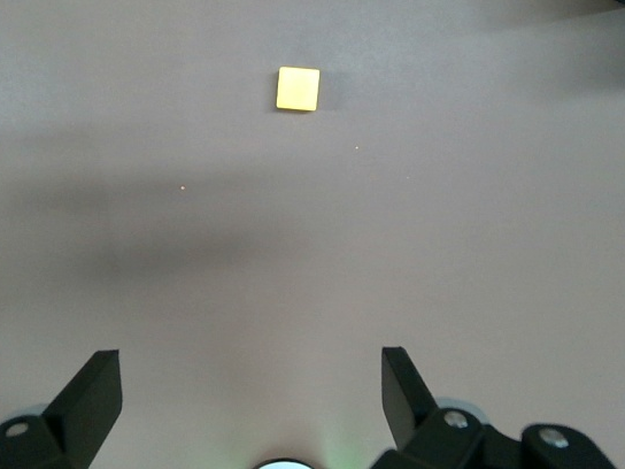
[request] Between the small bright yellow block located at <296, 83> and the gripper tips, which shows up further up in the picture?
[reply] The small bright yellow block located at <296, 83>.
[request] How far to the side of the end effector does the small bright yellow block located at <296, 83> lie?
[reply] Right: 3.4 cm.
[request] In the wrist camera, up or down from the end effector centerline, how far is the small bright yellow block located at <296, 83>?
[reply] Up: 15.1 cm.
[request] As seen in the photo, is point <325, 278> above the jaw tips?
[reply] Yes.
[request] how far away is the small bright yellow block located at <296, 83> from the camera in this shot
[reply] Approximately 54.3 cm.
